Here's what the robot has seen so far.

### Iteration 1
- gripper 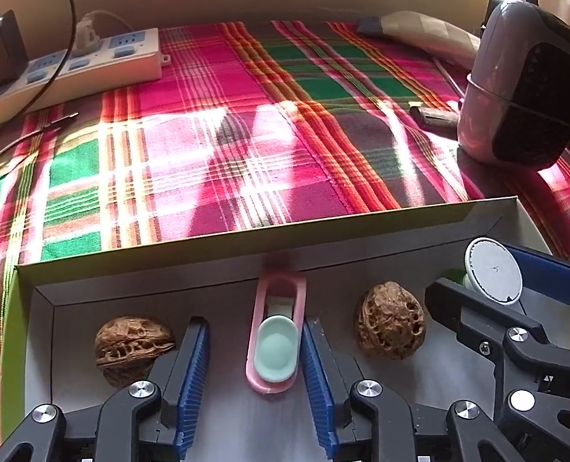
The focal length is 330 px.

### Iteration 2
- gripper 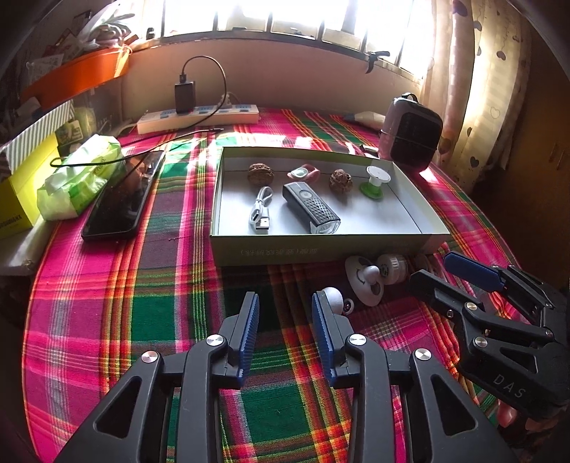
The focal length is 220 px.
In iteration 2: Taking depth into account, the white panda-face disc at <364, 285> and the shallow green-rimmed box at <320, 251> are 4.3 cm apart.
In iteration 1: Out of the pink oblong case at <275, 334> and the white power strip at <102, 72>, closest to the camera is the pink oblong case.
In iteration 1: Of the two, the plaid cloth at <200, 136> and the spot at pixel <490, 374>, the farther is the plaid cloth at <200, 136>.
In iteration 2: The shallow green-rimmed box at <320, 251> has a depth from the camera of 17.1 cm.
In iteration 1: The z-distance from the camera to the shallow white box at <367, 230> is 13.1 cm.
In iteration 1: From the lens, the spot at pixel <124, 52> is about 21.5 cm away.
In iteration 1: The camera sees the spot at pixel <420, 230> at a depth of 14.4 cm.
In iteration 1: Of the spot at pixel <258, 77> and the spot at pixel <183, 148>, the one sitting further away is the spot at pixel <258, 77>.
